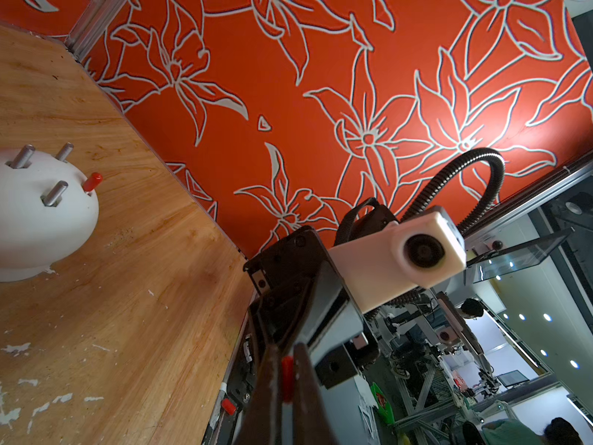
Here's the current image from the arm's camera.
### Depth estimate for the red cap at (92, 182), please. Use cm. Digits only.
26.4

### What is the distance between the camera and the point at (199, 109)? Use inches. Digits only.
26.4

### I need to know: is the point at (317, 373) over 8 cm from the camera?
Yes.

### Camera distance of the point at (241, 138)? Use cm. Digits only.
69.1

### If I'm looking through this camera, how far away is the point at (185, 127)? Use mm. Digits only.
688

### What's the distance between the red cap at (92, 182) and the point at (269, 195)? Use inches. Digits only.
19.7

